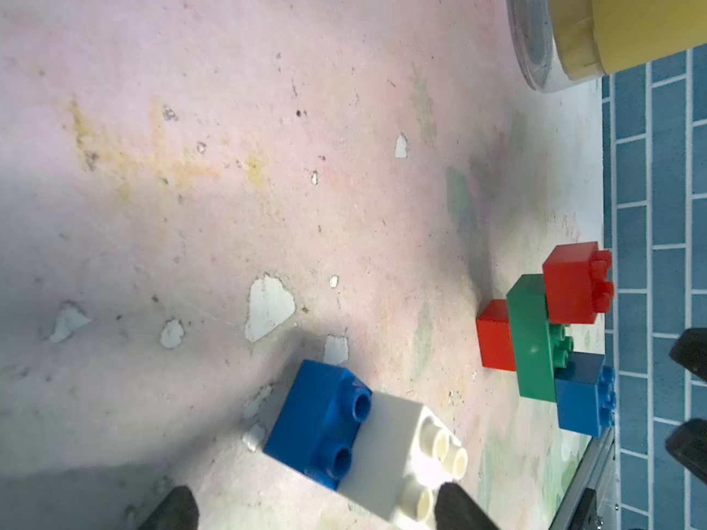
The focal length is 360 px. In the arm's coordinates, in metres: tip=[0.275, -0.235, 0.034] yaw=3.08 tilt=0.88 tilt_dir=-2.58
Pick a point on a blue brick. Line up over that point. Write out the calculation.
Blue brick: pixel (313, 418)
Going straight down, the gripper lands at: (280, 469)
Gap right in the image: about 0.010 m
Gap up in the image: about 0.013 m
Image right, in the arm's axes = (cos(yaw), sin(yaw)) = (cos(3.08), sin(3.08)) = (-0.998, 0.062)
Image up, in the arm's axes = (-sin(yaw), cos(yaw)) = (-0.062, -0.998)
Move = gap right * image right + gap up * image up = 0.010 * (-0.998, 0.062) + 0.013 * (-0.062, -0.998) = (-0.011, -0.012) m
New position = tip + move = (0.275, -0.235) + (-0.011, -0.012) = (0.264, -0.247) m
Length of the move = sqrt((-0.011)^2 + (-0.012)^2) = 0.016 m
Already lined up (within 0.02 m)? 0.016 < 0.02, so yes
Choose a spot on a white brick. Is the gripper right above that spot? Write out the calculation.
White brick: pixel (397, 442)
Going straight down, the gripper lands at: (280, 469)
Gap right in the image: about 0.025 m
Gap up in the image: about 0.008 m
Image right, in the arm's axes = (cos(yaw), sin(yaw)) = (cos(3.08), sin(3.08)) = (-0.998, 0.062)
Image up, in the arm's axes = (-sin(yaw), cos(yaw)) = (-0.062, -0.998)
Move = gap right * image right + gap up * image up = 0.025 * (-0.998, 0.062) + 0.008 * (-0.062, -0.998) = (-0.025, -0.006) m
New position = tip + move = (0.275, -0.235) + (-0.025, -0.006) = (0.250, -0.241) m
Length of the move = sqrt((-0.025)^2 + (-0.006)^2) = 0.026 m
Lined up (within 0.02 m)? 0.026 >= 0.02, so no
